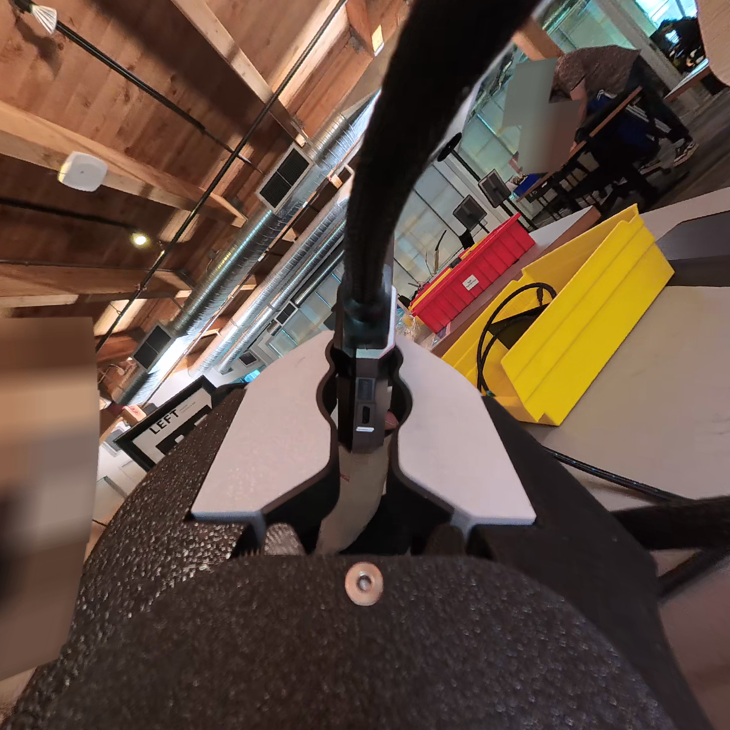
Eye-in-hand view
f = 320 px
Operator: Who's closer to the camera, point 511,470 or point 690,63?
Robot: Point 511,470 is closer.
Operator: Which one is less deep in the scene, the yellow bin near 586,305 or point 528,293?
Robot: Should be the yellow bin near 586,305.
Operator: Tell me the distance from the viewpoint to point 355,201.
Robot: I'd estimate 2.4 in.
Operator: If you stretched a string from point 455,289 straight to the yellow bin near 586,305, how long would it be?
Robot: I'd say 25.3 in.
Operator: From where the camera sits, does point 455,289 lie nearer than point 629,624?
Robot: No
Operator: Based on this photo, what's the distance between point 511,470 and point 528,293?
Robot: approx 23.2 in
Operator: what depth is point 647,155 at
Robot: The depth is 107.9 in.
